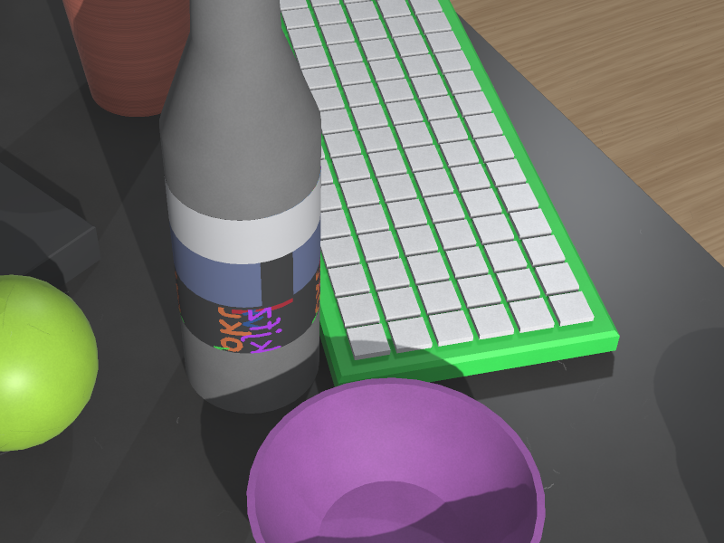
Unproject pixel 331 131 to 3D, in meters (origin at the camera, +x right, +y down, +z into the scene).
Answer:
(-0.016, -0.073, 0.659)

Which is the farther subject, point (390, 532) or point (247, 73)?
point (390, 532)

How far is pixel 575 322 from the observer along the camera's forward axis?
57.2 centimetres

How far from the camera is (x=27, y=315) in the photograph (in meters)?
0.50

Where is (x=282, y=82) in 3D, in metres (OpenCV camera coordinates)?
(-0.028, -0.066, 0.444)

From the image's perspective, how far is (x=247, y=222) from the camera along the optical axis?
46.8 cm

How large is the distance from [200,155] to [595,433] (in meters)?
0.22

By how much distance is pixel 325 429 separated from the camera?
51.3cm

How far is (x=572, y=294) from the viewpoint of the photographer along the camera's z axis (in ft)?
1.91

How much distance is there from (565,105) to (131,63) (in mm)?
1174

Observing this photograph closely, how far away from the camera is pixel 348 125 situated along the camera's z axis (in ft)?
2.17

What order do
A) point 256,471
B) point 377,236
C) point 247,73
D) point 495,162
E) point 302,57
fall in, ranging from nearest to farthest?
point 247,73
point 256,471
point 377,236
point 495,162
point 302,57

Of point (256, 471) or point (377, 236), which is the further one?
point (377, 236)

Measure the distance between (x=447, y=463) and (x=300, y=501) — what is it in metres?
0.06

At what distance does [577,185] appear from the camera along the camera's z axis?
659mm

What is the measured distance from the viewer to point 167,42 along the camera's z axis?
65.6cm

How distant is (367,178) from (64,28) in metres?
0.23
